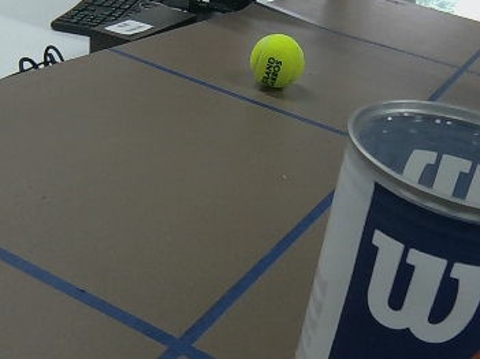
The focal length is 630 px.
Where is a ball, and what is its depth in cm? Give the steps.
Location: (276, 55)
Opposite edges: (250, 61), (304, 61)
Apparent size = 304 − 250 = 54 px
Real size ≈ 6.8 cm
Distance from the camera = focal length × real size ÷ apparent size = 630 × 6.8 ÷ 54 = 79.3 cm
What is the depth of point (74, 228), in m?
0.492
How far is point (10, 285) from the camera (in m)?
0.424
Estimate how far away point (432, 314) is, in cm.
19.2
